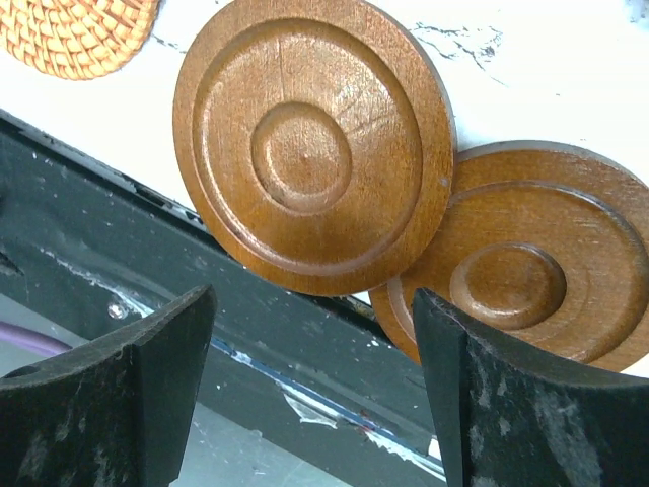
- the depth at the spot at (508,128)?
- 13.3 cm
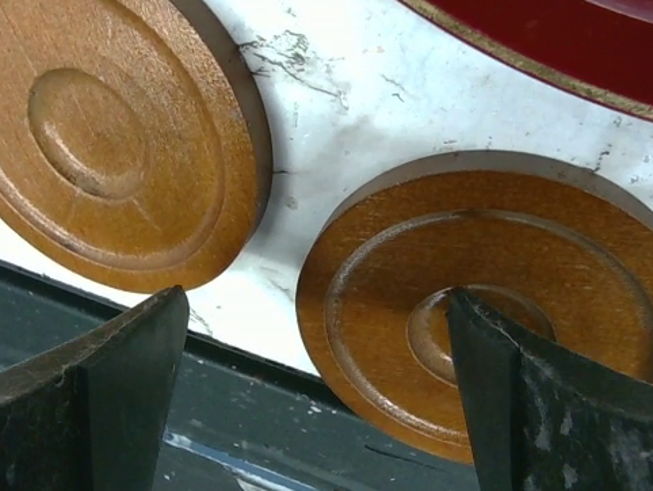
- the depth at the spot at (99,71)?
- 13.9 cm
